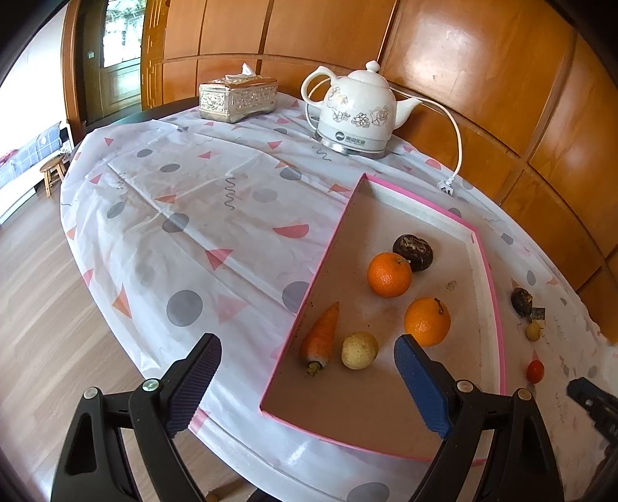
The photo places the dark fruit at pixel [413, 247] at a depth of 226 millimeters.
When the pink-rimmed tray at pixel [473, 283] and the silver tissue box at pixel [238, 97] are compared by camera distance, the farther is the silver tissue box.
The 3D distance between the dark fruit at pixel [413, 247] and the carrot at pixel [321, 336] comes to 140 millimeters.
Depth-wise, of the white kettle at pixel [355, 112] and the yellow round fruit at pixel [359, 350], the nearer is the yellow round fruit.
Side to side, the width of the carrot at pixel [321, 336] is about 19 millimeters.
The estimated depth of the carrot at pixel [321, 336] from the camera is 153 millimeters.
